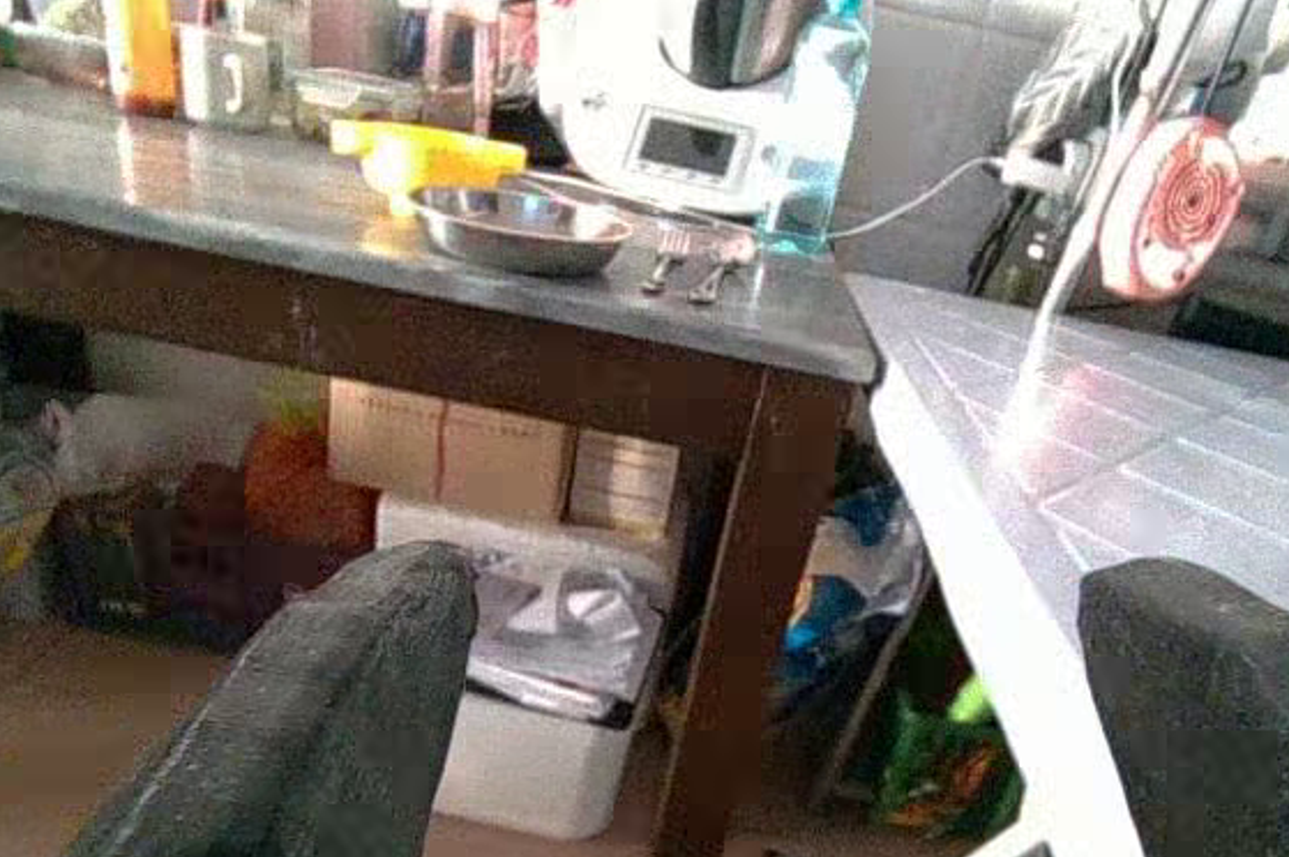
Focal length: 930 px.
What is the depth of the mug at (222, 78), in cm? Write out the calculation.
Real size ≈ 7.8 cm
Edges: (183, 78), (270, 78)
Apparent size = 270 - 183 = 87 px
Depth = focal length · real size / apparent size = 930 · 7.8 / 87 = 83.4 cm
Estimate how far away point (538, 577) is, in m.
1.10
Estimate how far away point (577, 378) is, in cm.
63.7
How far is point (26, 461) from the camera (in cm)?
115.7
